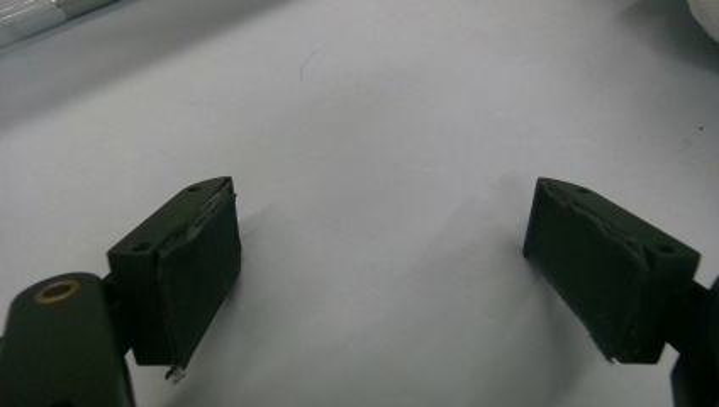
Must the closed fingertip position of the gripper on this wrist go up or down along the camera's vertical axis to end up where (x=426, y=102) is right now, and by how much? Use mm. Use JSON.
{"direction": "up", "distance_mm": 37}

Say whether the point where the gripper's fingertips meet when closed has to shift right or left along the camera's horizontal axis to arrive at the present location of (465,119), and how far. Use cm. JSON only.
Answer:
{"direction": "right", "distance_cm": 2.6}

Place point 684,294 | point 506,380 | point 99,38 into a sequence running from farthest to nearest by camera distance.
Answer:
point 99,38 → point 506,380 → point 684,294

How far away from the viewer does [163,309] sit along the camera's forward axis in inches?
2.39

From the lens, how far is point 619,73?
5.30 inches

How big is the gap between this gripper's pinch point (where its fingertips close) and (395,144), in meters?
0.023

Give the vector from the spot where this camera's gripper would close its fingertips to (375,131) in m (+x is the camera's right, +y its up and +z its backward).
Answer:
(-0.005, 0.026, -0.010)

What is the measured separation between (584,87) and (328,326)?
0.398ft

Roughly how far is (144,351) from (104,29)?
0.134 metres

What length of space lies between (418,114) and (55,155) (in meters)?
0.118

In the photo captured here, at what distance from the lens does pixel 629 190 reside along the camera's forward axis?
0.114 metres

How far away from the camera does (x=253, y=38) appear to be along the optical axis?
5.46 inches

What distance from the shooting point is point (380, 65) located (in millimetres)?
134

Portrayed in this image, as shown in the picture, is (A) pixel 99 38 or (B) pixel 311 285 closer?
(B) pixel 311 285

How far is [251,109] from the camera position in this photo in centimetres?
12.4

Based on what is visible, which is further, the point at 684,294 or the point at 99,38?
the point at 99,38

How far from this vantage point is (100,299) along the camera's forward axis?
5.7cm

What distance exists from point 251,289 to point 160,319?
0.126ft

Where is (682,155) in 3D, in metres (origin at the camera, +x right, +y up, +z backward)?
(0.106, 0.016, -0.120)

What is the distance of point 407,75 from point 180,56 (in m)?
0.083

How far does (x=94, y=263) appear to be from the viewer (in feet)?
0.332

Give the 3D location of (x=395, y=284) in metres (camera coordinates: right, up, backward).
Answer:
(0.010, -0.022, -0.100)

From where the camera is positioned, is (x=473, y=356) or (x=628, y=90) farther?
(x=628, y=90)

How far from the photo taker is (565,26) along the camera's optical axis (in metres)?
0.145

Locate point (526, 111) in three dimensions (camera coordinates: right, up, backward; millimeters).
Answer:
(58, 32, -127)

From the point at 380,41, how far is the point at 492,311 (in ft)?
0.338

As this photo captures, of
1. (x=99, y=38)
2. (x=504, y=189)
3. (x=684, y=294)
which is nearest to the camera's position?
(x=684, y=294)
